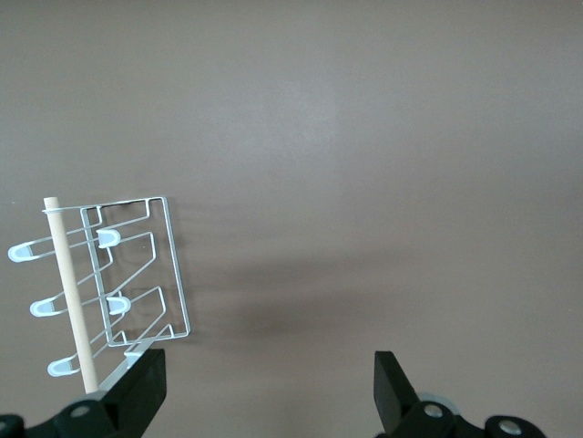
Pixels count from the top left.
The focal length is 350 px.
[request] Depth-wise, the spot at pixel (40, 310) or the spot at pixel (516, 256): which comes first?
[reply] spot at pixel (40, 310)
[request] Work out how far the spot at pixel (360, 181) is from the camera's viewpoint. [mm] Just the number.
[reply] 547
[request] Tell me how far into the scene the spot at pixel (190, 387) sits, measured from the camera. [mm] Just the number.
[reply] 590
